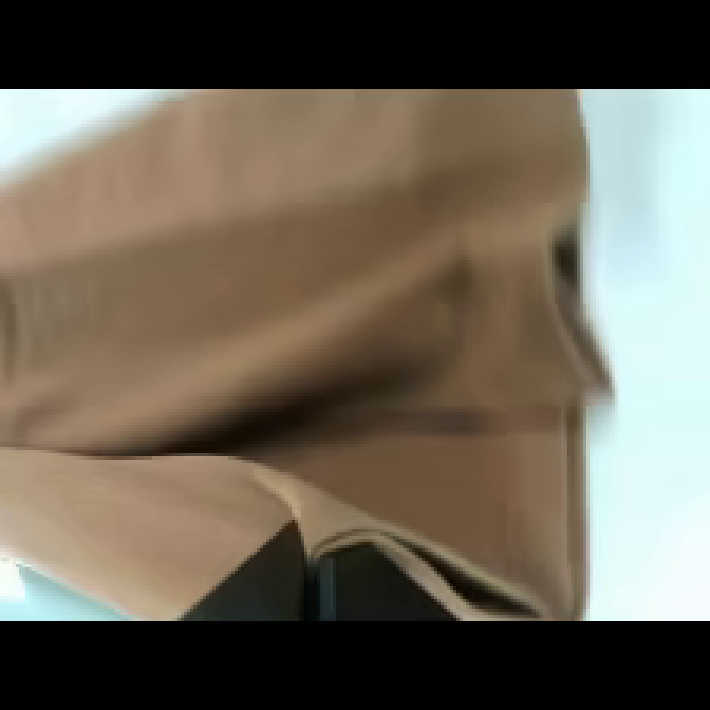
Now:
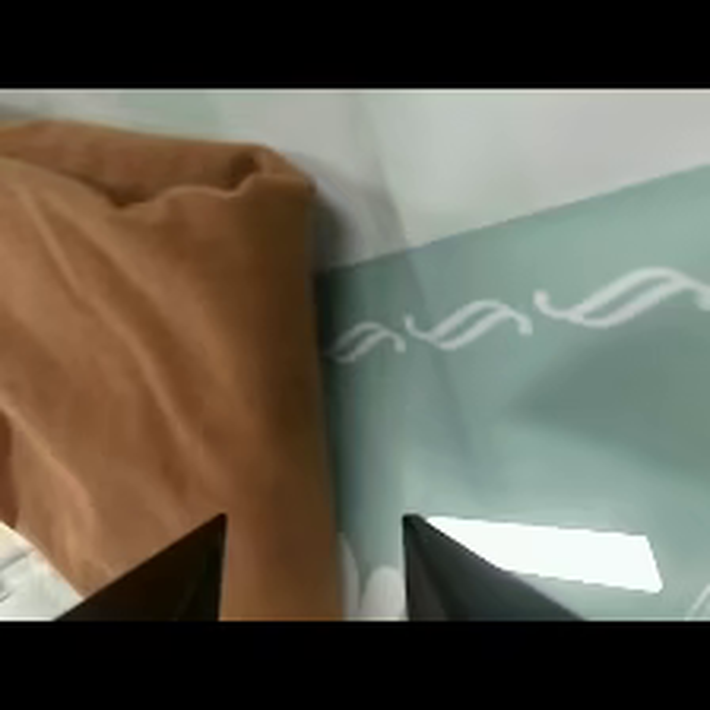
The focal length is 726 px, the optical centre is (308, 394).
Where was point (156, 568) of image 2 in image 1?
on the gripper
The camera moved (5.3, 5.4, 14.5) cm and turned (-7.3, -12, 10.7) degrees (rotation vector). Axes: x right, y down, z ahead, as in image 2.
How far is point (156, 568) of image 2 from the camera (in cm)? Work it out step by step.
In image 1: it moves with the camera, so can't triangulate
Depth ≈ 15.4 cm
